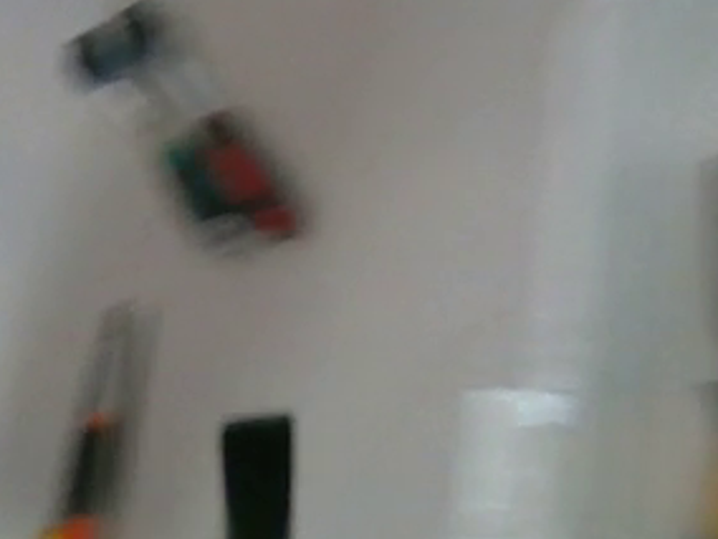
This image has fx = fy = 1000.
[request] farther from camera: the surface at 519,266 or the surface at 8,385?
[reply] the surface at 8,385
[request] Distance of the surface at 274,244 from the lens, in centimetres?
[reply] 40.0 centimetres
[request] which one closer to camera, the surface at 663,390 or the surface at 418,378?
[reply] the surface at 663,390
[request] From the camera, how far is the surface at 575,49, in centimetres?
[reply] 33.9 centimetres
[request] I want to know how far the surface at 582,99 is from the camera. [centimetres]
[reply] 33.5 centimetres
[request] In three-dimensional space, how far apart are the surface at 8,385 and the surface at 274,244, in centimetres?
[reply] 18.1 centimetres
